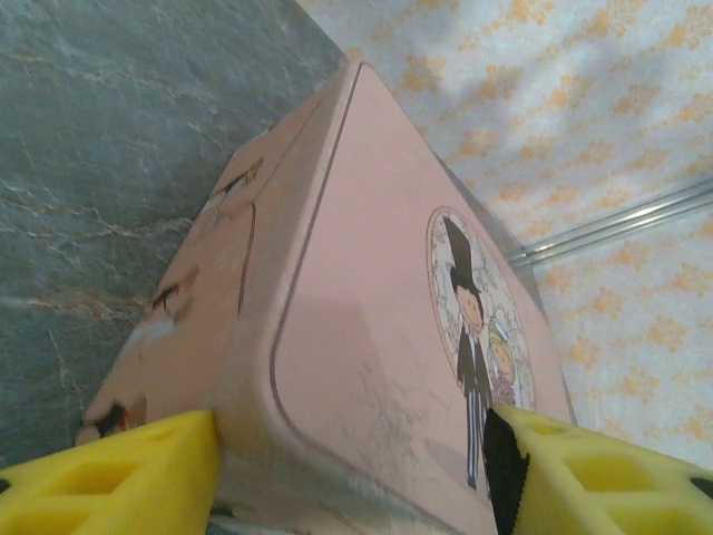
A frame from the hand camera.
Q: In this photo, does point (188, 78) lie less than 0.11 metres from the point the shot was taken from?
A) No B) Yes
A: A) No
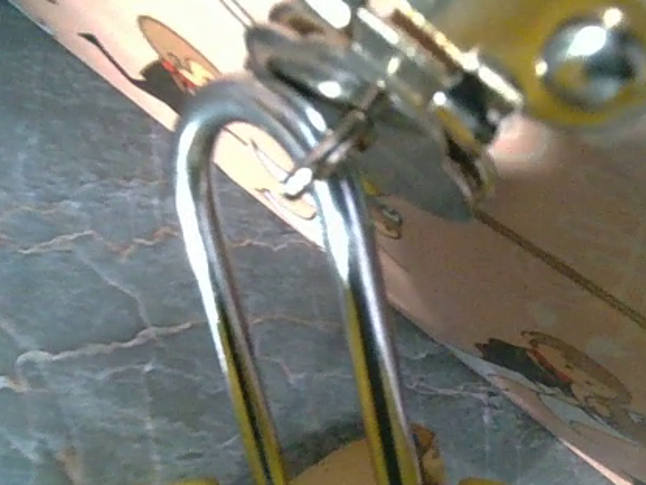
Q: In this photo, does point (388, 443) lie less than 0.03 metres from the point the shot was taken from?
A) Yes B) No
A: B) No
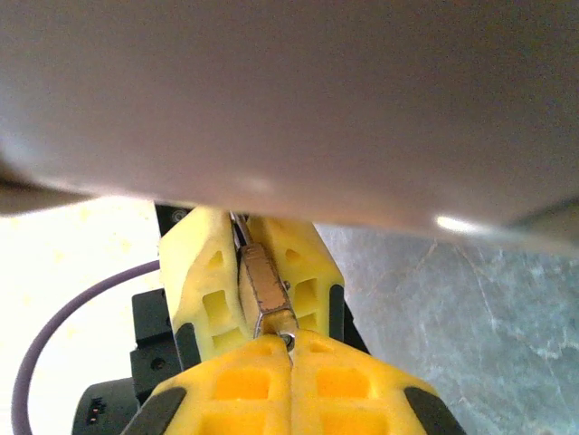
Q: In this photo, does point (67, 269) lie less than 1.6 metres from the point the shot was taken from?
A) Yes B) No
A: A) Yes
